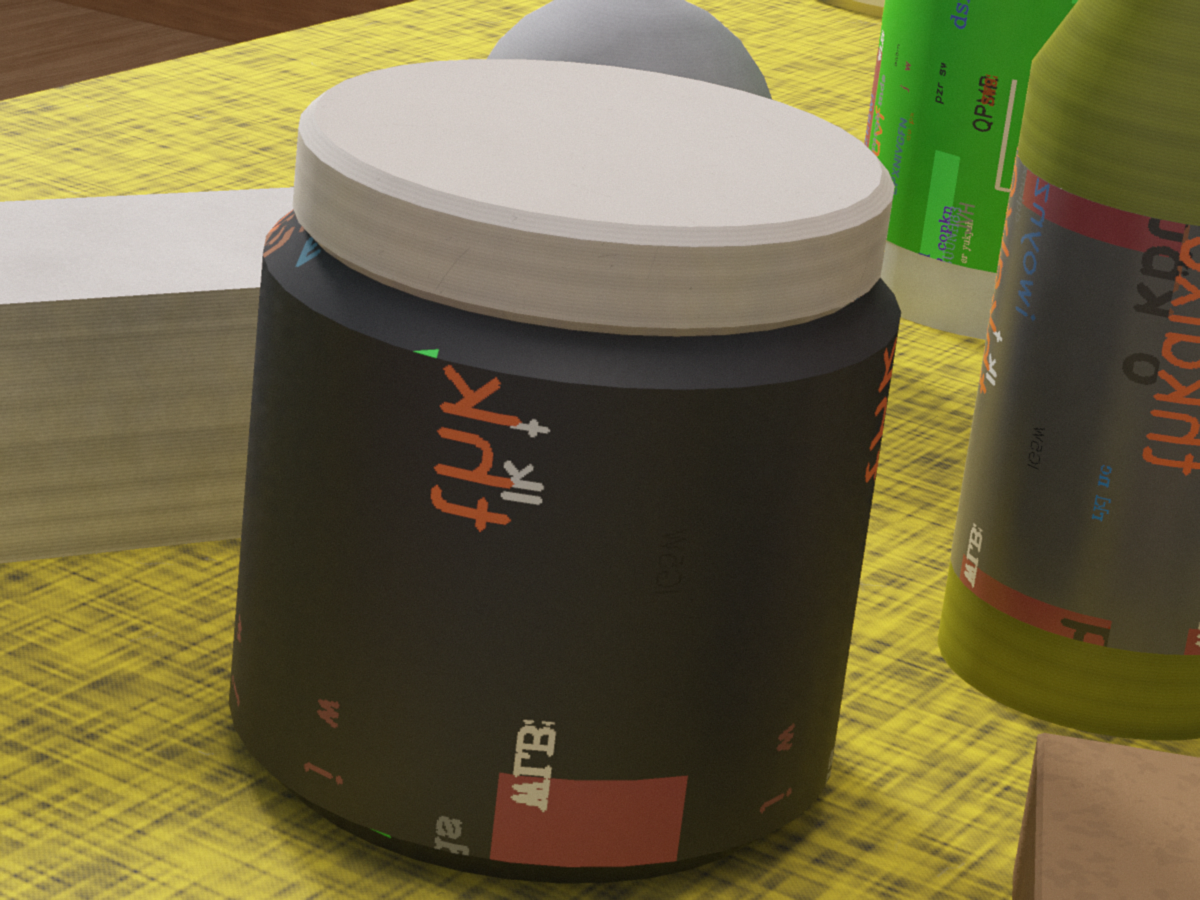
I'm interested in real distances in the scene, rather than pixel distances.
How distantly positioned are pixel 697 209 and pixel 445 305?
0.035m

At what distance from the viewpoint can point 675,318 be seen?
405mm

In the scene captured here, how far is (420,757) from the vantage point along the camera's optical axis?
0.425 metres

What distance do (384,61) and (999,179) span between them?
226mm

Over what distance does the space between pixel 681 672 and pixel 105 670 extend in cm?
10.5

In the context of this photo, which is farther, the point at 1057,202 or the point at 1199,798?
the point at 1057,202

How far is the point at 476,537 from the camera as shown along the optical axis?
0.412 metres

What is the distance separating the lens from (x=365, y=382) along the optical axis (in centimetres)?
41.3

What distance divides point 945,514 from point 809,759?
5.50 inches

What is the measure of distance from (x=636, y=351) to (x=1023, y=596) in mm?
117

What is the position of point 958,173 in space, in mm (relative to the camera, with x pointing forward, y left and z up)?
(665, -75, 58)

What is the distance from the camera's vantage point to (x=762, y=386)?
0.410m

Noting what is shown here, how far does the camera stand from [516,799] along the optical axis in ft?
1.392

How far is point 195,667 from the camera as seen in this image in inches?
19.14

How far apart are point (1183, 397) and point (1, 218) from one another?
200 mm

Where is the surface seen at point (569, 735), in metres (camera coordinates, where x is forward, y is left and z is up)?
(0.421, 0.004, -0.038)

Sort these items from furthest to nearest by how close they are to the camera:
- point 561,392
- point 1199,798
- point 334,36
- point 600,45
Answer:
point 334,36 → point 600,45 → point 1199,798 → point 561,392

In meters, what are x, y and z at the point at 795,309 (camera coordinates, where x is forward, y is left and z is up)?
(0.414, -0.025, 0.018)

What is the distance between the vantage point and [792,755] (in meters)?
0.442

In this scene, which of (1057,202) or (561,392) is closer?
(561,392)

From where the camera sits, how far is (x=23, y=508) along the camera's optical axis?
0.512m

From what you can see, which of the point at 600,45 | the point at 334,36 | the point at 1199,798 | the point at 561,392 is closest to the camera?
the point at 561,392
